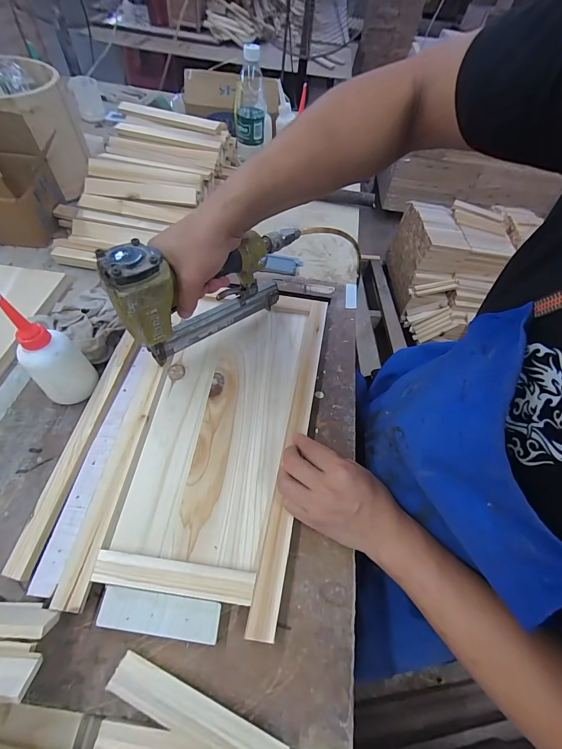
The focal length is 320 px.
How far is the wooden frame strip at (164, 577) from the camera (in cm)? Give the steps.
Edge pixels: (95, 564), (253, 590)
Actual size: about 15.6 cm
Size in pixels = sqrt((253 - 95)^2 + (590 - 564)^2) = 160 px
Depth = focal length * actual size / size in pixels = 320 * 15.6 / 160 = 31.2 cm
